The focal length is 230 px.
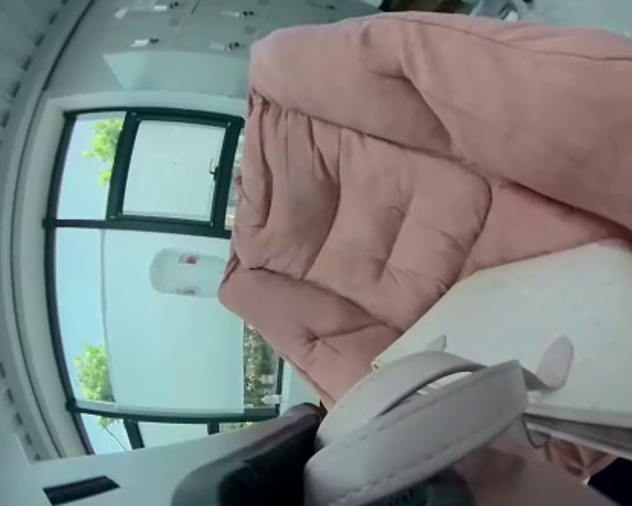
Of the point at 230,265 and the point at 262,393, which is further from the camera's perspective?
the point at 262,393

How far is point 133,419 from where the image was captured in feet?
5.023

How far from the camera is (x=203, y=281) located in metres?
1.305

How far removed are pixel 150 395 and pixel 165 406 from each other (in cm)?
18.0

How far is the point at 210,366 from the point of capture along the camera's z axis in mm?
1823

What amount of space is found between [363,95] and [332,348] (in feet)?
1.532

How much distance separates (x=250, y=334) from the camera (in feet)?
6.467

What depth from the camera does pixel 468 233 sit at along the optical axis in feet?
1.294

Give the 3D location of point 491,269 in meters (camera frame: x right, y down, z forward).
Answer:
(0.316, 0.016, 0.357)

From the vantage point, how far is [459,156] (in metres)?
0.355

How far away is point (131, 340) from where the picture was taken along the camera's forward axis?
5.262 feet

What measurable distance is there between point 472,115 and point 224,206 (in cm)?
186.9

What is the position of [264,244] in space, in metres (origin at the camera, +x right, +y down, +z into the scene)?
(-0.123, -0.022, 0.550)

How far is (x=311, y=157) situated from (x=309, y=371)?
0.445m

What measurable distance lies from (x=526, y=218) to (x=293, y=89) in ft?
1.486

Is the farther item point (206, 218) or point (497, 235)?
point (206, 218)

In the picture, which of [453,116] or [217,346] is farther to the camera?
[217,346]

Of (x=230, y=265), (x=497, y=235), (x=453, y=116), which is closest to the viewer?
(x=453, y=116)

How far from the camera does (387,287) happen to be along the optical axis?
487 mm

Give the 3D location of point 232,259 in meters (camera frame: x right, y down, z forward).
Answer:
(-0.233, 0.014, 0.631)

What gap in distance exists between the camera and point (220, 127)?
5.961 feet

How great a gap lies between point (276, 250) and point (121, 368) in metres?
2.184

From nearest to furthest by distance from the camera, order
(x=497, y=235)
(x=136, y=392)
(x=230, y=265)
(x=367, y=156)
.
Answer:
(x=497, y=235) < (x=367, y=156) < (x=230, y=265) < (x=136, y=392)
